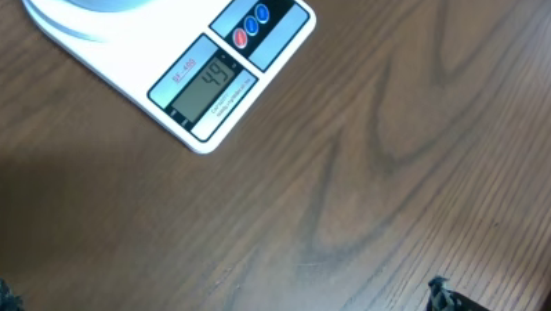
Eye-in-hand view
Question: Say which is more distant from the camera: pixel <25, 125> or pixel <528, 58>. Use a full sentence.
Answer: Of pixel <25, 125> and pixel <528, 58>, the one with the larger depth is pixel <528, 58>.

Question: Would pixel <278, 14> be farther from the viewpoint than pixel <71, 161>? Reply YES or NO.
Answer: YES

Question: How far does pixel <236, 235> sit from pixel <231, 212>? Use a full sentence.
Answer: The actual distance between pixel <231, 212> and pixel <236, 235> is close to 1.7cm.

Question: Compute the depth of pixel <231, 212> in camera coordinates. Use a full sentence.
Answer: Pixel <231, 212> sits 32.5cm from the camera.

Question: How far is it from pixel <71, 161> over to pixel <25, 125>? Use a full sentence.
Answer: A straight line from pixel <71, 161> to pixel <25, 125> would be 4.4cm long.

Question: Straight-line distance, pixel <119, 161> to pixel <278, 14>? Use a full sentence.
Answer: Measured point to point, pixel <119, 161> and pixel <278, 14> are 16.9cm apart.

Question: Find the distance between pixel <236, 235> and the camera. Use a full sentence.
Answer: The depth of pixel <236, 235> is 32.2cm.

